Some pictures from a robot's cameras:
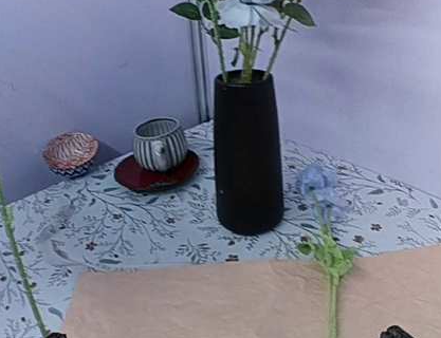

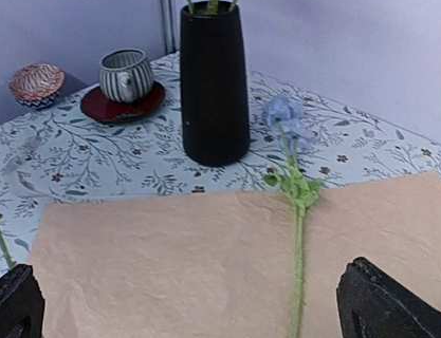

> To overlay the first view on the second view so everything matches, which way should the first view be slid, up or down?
up
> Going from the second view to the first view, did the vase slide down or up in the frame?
down
